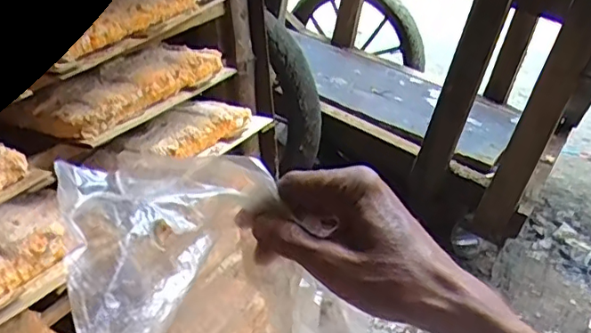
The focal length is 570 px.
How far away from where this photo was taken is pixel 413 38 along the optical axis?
187.6cm

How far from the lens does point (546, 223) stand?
1.46m

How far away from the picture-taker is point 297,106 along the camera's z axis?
1.29 metres

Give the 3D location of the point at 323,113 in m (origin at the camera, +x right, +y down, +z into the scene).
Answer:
(0.067, -0.126, 1.370)

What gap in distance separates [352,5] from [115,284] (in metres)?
1.76

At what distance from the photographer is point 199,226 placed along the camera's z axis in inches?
13.12

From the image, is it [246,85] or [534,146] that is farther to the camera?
[534,146]

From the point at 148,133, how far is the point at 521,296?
915mm

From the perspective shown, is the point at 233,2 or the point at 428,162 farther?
the point at 428,162

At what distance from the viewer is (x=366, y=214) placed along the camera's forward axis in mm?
334

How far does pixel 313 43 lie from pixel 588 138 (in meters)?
0.93

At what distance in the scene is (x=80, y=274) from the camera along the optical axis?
0.28 meters

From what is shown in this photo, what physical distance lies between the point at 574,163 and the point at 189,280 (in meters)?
1.65

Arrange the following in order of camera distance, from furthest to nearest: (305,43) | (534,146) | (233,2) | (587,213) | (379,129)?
1. (305,43)
2. (587,213)
3. (379,129)
4. (534,146)
5. (233,2)

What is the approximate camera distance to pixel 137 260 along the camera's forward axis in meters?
0.30

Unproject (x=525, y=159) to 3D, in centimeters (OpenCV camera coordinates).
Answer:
(47.0, -1.4, 117.2)

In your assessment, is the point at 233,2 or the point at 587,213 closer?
the point at 233,2

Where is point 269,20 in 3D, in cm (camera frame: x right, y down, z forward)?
(-5.7, -31.4, 123.9)

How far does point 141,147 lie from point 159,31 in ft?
0.40

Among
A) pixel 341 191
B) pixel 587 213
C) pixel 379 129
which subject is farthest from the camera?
pixel 587 213

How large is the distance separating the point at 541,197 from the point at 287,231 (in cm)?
138.0

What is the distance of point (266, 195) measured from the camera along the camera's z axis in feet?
1.21

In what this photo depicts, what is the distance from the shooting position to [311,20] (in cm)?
206.4
